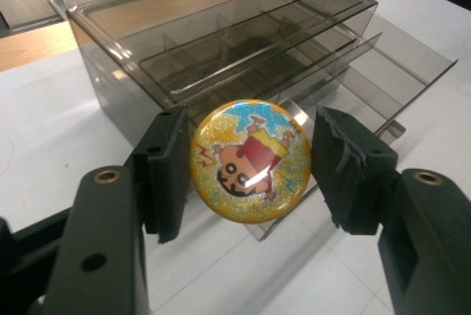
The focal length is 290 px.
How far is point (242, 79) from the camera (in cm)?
19.1
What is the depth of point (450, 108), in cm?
35.1
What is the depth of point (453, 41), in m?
0.451
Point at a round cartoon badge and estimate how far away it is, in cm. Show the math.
Position in the image: (250, 149)
Edge pixels: (250, 100), (250, 222)
Size in the image = 222 - 100 = 122 px
Real size ≈ 4.0 cm
Distance from the camera = focal length * real size / size in the image = 290 * 4.0 / 122 = 9.5 cm
